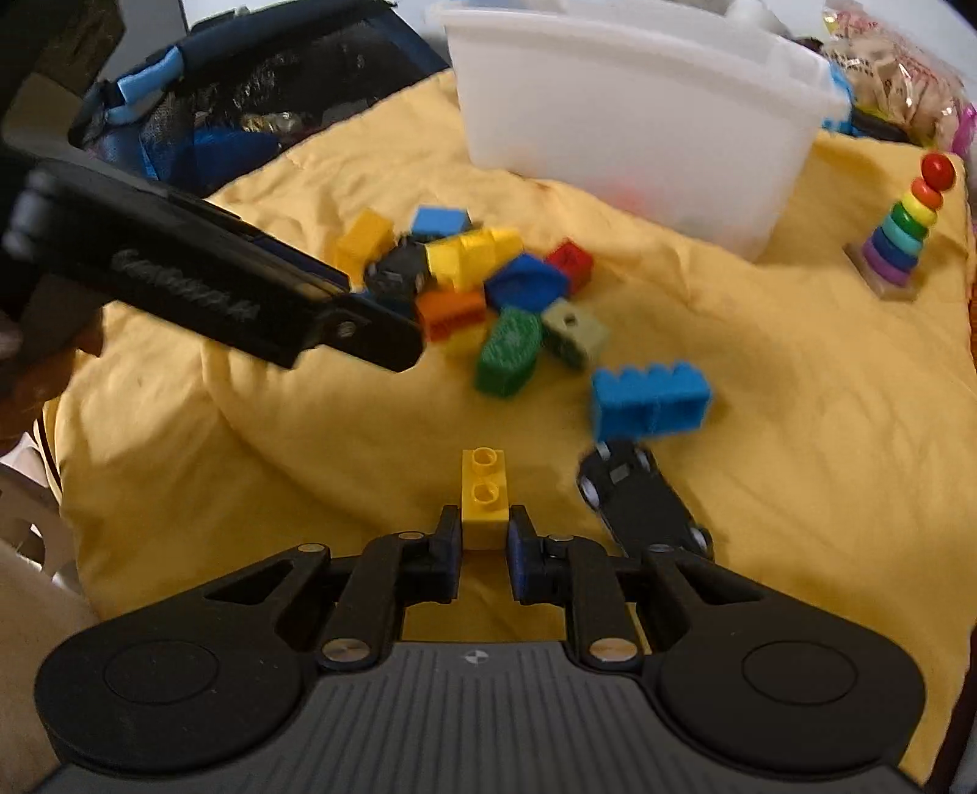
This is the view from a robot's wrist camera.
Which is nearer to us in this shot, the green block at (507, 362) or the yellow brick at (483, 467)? Of the green block at (507, 362) and the yellow brick at (483, 467), the one in front from the camera's view is the yellow brick.
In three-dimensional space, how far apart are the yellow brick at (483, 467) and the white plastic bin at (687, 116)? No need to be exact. A string stretched from the yellow brick at (483, 467) to the white plastic bin at (687, 116) would measure 21 centimeters.
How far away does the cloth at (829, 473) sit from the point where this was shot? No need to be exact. In camera coordinates, the cloth at (829, 473) has a depth of 16 centimeters.
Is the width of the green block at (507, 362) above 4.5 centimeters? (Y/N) N
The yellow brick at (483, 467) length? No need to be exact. Taking its longest dimension, the yellow brick at (483, 467) measures about 3 centimeters.
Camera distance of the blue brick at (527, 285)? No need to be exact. Looking through the camera, the blue brick at (527, 285) is about 21 centimeters away.
